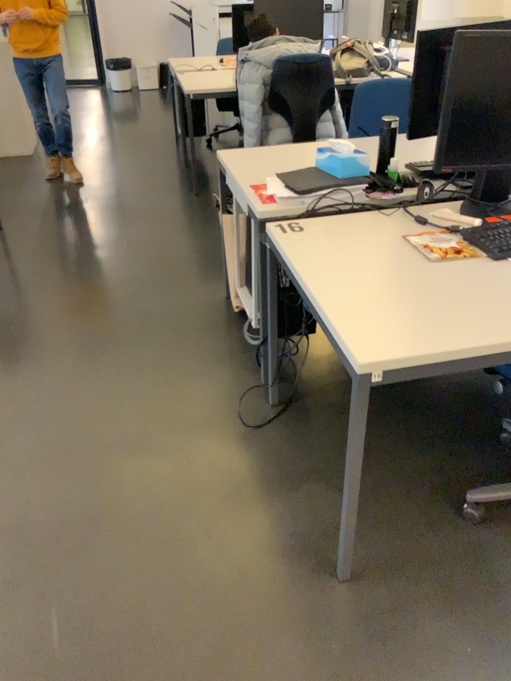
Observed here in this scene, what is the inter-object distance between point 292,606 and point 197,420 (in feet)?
2.67

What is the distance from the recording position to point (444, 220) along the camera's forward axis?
1.79 meters

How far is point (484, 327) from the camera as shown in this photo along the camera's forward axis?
1271 mm

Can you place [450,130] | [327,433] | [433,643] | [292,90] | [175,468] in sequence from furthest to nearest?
[292,90] → [327,433] → [175,468] → [450,130] → [433,643]

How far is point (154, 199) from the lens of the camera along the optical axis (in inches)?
166

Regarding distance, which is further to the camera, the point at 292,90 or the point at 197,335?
the point at 292,90

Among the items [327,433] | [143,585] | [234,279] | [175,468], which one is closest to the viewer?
[143,585]

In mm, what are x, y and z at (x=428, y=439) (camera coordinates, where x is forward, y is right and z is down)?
(2012, 613, 373)

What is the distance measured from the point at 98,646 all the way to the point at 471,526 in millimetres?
1082

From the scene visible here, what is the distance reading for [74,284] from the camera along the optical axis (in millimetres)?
3102

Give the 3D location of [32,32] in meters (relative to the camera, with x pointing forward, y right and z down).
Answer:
(4.12, -1.60, -2.17)

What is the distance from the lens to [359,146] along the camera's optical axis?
225 centimetres

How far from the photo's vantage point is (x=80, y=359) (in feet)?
8.21

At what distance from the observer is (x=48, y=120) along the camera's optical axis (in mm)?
4355

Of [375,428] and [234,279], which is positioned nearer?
[375,428]

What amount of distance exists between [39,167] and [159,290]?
2.68 metres

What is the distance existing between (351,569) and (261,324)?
0.92 metres

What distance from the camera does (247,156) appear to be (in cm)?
248

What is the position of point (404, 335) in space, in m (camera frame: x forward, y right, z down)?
(1.24, 0.33, 0.00)

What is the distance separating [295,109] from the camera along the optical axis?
11.9 ft

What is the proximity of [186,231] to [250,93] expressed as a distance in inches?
39.6

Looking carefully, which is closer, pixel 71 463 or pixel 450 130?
pixel 450 130

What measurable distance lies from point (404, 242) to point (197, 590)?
1.13m
